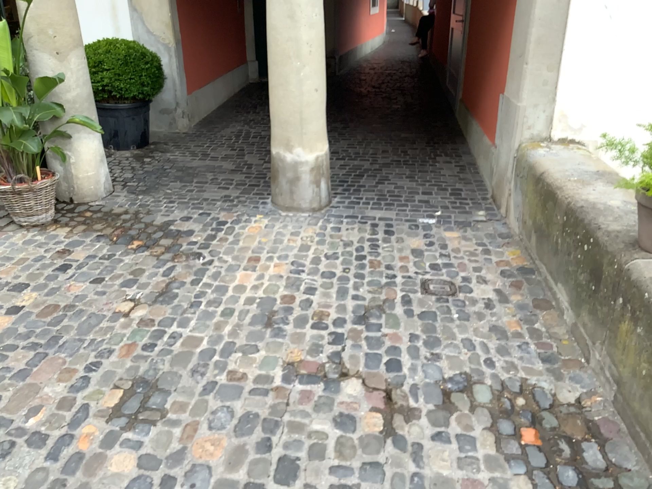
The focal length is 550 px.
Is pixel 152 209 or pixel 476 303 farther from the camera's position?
pixel 152 209

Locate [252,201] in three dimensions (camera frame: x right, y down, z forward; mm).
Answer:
(-519, -331, 4148)

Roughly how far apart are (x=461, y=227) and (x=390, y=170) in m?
1.16

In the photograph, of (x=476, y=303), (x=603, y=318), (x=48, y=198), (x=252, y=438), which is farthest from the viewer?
(x=48, y=198)

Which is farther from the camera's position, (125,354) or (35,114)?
(35,114)

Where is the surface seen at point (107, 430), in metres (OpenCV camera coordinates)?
(-0.80, 0.69, 2.04)

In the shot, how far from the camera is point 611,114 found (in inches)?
136

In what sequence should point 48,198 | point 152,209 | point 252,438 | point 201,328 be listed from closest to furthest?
point 252,438, point 201,328, point 48,198, point 152,209

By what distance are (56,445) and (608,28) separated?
3573 mm

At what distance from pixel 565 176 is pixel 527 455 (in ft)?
5.20

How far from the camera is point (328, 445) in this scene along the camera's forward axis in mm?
1993

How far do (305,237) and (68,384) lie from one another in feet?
5.77

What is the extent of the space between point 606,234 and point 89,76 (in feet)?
11.9

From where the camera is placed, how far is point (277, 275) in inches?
124

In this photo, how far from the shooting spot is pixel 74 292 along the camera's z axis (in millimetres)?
2949

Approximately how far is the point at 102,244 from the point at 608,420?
2949 millimetres

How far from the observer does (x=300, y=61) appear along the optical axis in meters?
3.53

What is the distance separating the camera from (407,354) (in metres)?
2.50

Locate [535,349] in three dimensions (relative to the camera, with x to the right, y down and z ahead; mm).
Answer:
(989, 480, 2518)

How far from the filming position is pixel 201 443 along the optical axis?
199cm

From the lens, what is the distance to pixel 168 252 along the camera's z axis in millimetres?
3404

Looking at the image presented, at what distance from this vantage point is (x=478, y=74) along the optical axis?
484 cm

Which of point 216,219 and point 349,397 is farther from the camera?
point 216,219
